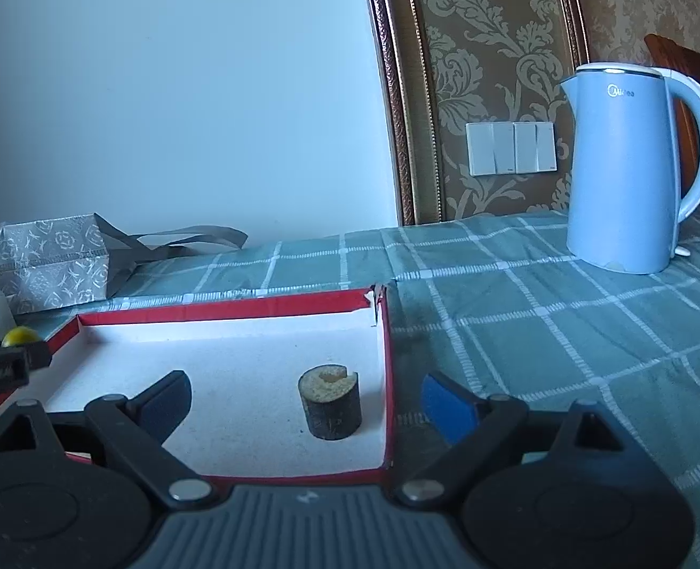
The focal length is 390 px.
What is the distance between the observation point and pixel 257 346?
327 mm

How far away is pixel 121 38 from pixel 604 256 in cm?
86.9

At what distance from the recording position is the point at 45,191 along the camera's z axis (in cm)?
66.7

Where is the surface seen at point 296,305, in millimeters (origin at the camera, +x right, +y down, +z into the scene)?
(-45, 18, 338)

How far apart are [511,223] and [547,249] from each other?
0.313 ft

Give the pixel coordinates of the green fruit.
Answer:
[22,337]

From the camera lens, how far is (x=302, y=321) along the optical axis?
13.30 inches

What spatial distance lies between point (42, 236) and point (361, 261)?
428 mm

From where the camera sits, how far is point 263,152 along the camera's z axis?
26.87 inches

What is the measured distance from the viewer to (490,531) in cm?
4.7

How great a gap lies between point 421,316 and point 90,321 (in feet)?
1.09

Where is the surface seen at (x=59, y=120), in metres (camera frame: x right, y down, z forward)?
(-0.595, -0.346, 0.613)

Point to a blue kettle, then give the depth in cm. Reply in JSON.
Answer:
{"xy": [633, 169], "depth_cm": 33.8}

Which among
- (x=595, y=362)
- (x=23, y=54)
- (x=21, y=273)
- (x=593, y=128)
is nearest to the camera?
(x=595, y=362)

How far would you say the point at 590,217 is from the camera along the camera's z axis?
0.40 meters

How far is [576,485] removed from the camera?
0.176 feet

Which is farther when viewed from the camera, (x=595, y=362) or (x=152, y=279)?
(x=152, y=279)

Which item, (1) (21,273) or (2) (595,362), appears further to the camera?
(1) (21,273)

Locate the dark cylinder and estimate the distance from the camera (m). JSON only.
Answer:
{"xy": [330, 401], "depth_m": 0.211}

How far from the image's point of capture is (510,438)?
7.5 cm
